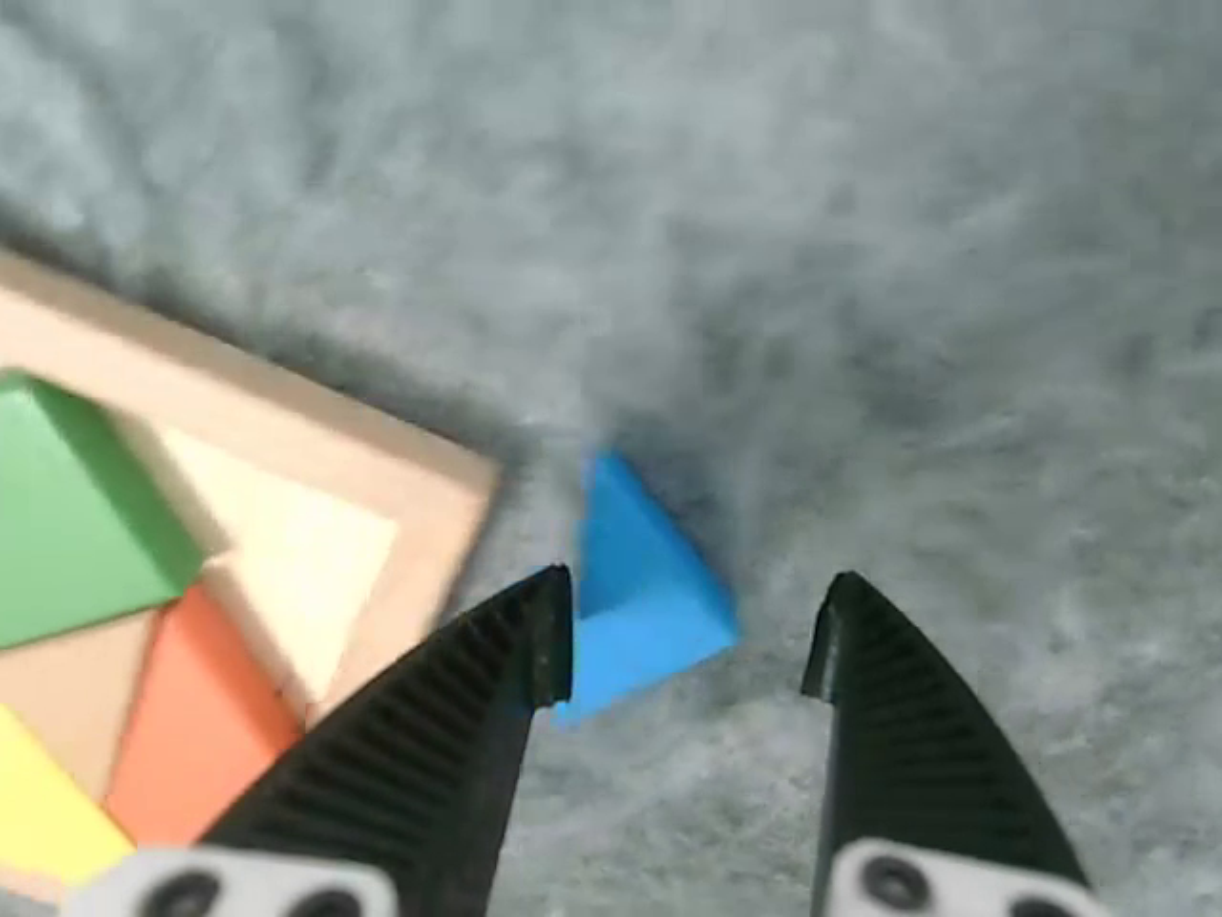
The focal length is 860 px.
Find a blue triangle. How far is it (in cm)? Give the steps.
Location: (655, 612)
Edges: (579, 585), (734, 607)
Apparent size = √((734 - 579)² + (607 - 585)²) = 157 px
True size ≈ 2.3 cm
Distance from the camera = focal length · true size / apparent size = 860 · 2.3 / 157 = 12.6 cm
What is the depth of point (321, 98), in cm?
9.9
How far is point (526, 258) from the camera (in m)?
0.108
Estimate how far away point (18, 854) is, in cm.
15.3
